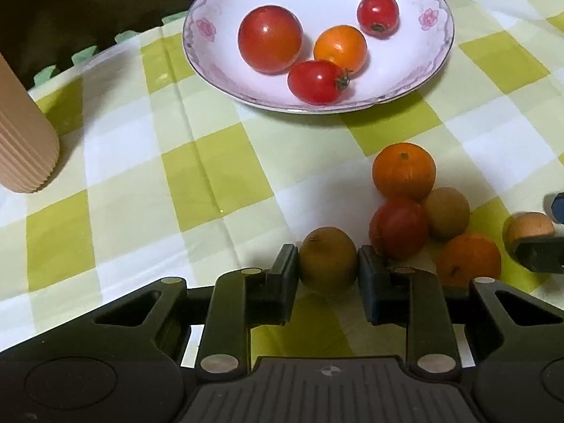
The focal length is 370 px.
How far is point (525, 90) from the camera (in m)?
0.239
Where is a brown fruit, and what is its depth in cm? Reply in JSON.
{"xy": [447, 207], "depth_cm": 17.6}
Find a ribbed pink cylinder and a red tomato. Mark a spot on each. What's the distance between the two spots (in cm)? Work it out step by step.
Ribbed pink cylinder: at (20, 145), depth ≈ 17.0 cm
Red tomato: at (269, 33), depth ≈ 21.1 cm
Offset across the image ≈ 17.1 cm
Depth offset = 21.1 - 17.0 = 4.1 cm
Total distance = √(offset across the image² + depth offset²) = √(17.1² + 4.1²) = 17.6 cm
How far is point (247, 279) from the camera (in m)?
0.104
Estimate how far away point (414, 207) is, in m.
0.175
